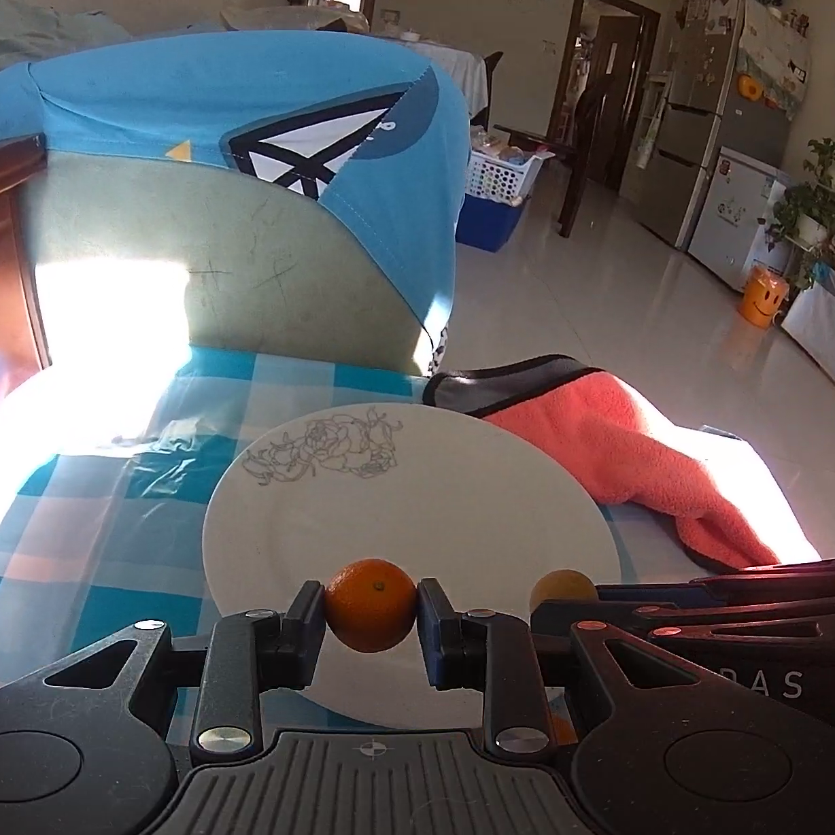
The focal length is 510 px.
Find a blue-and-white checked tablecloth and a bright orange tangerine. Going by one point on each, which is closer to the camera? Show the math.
Blue-and-white checked tablecloth: at (89, 544), depth ≈ 22.2 cm
Bright orange tangerine: at (371, 604), depth ≈ 13.5 cm
Comparison: 13.5 < 22.2
Answer: bright orange tangerine
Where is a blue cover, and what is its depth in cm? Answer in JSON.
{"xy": [374, 204], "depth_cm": 28.7}
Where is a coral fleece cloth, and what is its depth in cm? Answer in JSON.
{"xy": [632, 463], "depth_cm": 28.6}
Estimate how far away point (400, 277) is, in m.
0.322
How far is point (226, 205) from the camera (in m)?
0.286
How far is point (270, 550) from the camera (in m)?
0.231
